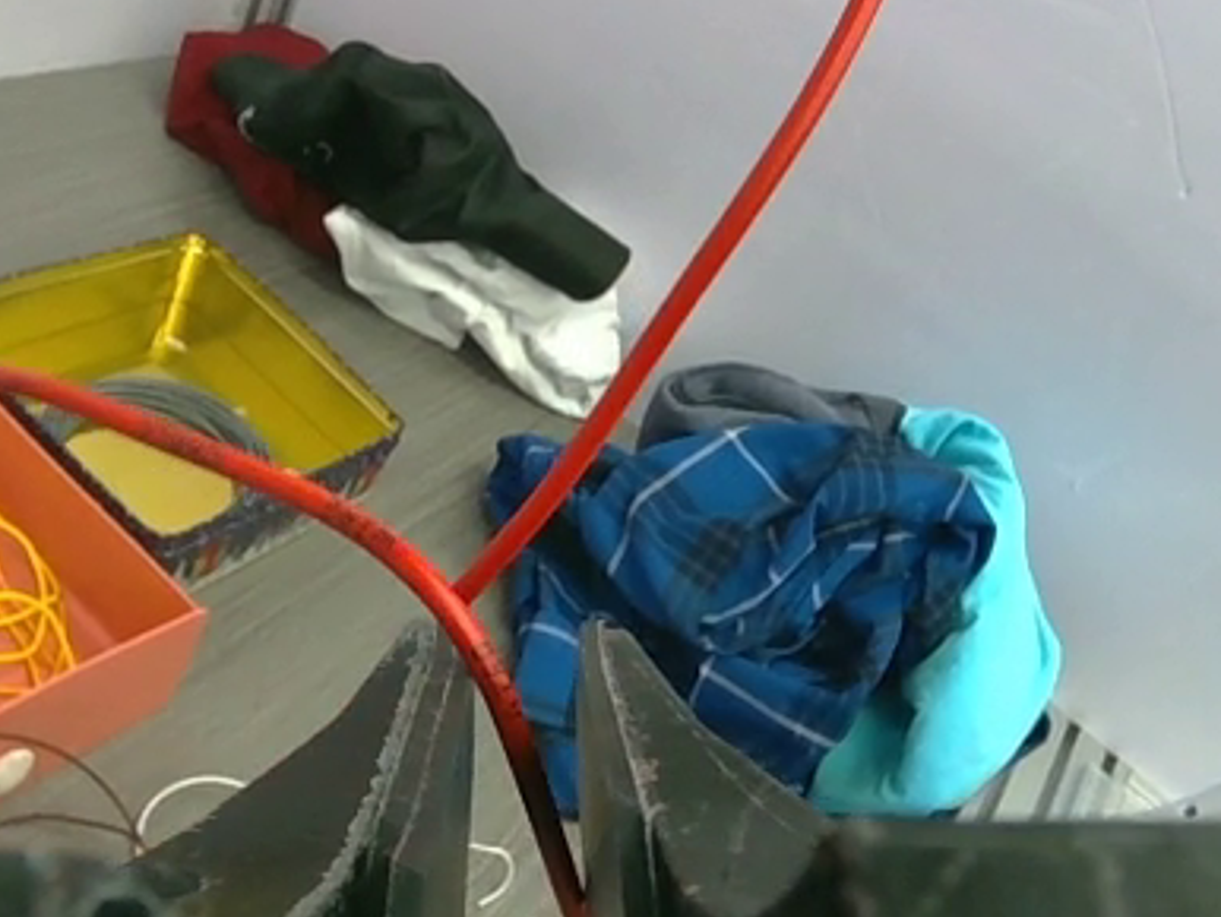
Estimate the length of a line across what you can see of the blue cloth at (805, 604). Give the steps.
True span ≈ 22.4 cm
Edge pixels: (515, 632), (962, 589)
Span in the image = √((962 - 515)² + (632 - 589)²) = 449 px
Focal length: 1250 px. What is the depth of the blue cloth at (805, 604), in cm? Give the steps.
Distance from the camera = focal length · true span / span in the image = 1250 · 22.4 / 449 = 62.4 cm
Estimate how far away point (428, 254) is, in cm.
75.3
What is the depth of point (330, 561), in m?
0.63
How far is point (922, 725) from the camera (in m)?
0.61
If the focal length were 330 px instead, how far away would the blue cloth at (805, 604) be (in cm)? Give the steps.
Distance from the camera = focal length · true span / span in the image = 330 · 22.4 / 449 = 16.5 cm
